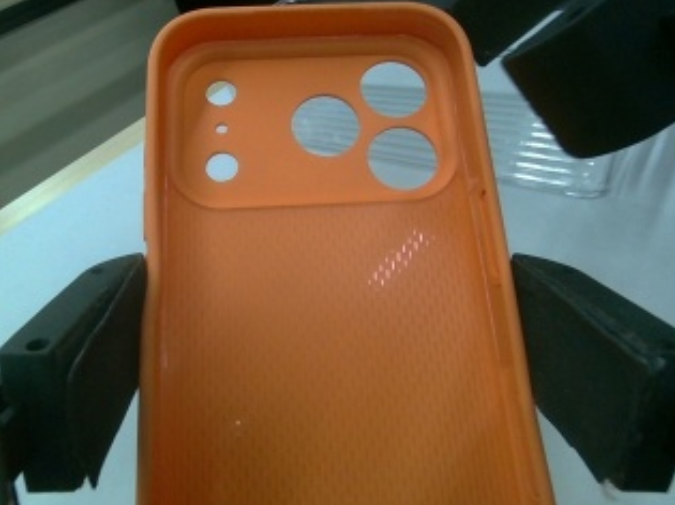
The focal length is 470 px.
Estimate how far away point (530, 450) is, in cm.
8.0
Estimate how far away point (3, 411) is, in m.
0.062
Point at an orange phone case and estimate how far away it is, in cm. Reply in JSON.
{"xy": [335, 386], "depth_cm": 8.8}
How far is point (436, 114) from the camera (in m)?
0.103
